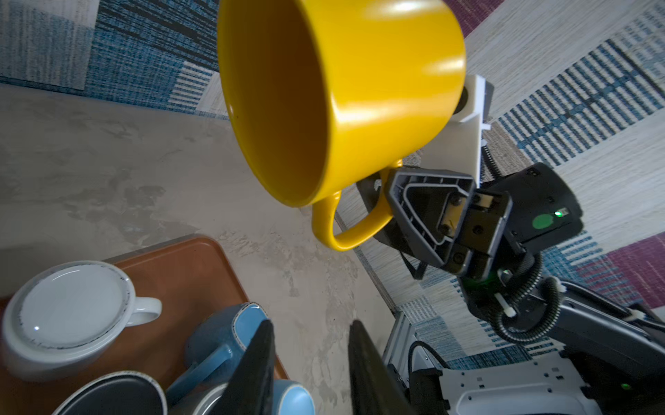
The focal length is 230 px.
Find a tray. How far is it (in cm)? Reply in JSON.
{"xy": [183, 273], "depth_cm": 36.0}
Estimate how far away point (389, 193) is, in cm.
13.4
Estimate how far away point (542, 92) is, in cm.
52.2
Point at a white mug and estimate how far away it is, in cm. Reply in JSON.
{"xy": [68, 313], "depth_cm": 20.1}
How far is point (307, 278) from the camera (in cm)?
54.5
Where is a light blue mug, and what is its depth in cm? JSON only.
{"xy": [215, 346], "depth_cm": 27.0}
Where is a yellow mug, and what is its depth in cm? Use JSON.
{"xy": [343, 75], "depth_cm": 6.7}
